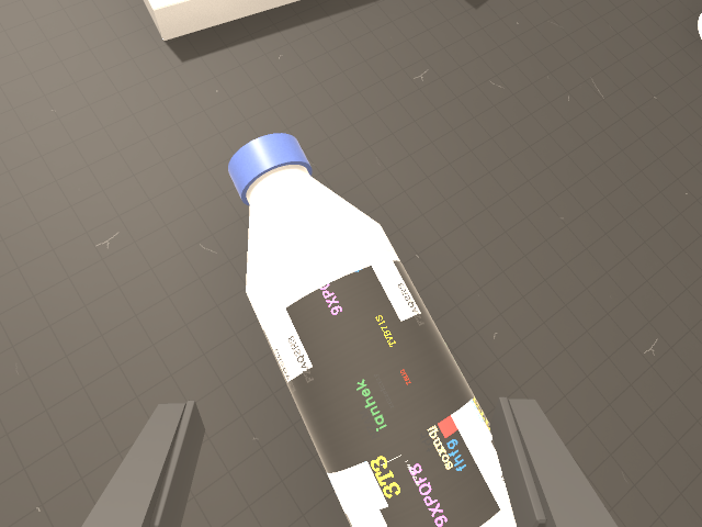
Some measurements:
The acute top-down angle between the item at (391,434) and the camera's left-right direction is 63°.
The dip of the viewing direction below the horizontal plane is 70°.
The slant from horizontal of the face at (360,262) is 17°.
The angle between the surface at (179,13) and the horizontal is 90°.
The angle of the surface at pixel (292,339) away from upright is 40°.
